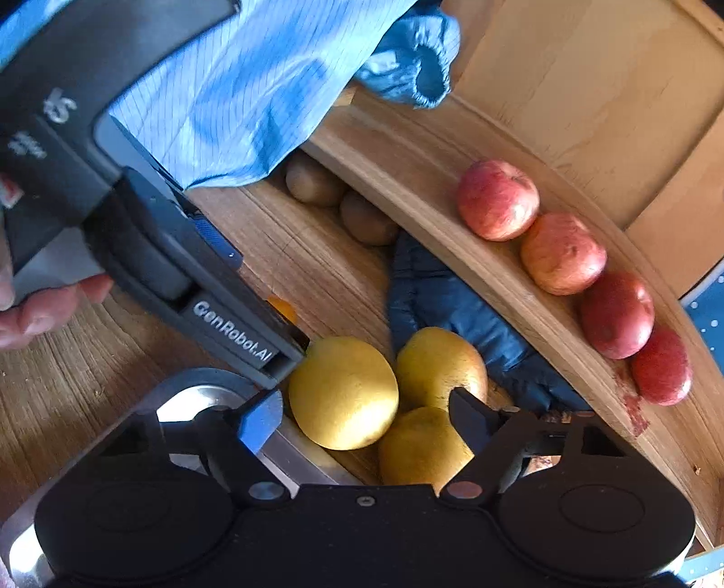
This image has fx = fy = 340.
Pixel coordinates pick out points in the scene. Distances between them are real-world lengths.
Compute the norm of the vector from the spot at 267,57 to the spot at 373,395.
The distance of the spot at 267,57 from the spot at 373,395 is about 23.2 cm.
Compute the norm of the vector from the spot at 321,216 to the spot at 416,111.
The distance of the spot at 321,216 from the spot at 416,111 is about 13.5 cm.
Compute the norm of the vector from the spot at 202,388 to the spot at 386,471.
The distance of the spot at 202,388 from the spot at 386,471 is about 10.2 cm.
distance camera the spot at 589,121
Seen from the camera, the spot at 589,121 lies at a depth of 20.7 cm.
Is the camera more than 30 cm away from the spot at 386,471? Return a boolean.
False
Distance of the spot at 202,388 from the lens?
In camera coordinates, the spot at 202,388 has a depth of 15.6 cm.
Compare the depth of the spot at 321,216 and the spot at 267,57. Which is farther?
Measured from the camera, the farther of the spot at 321,216 and the spot at 267,57 is the spot at 321,216.
